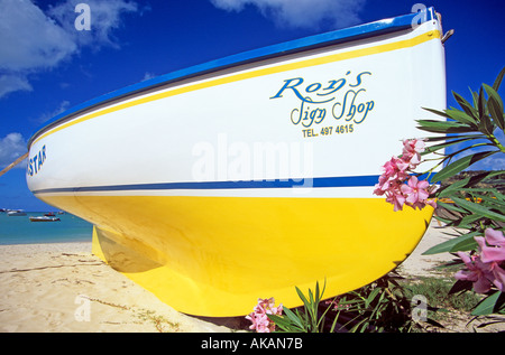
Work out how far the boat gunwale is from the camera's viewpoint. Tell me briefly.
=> Roughly 3.63 metres.
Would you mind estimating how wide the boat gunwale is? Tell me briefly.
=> 0.11 metres or so.
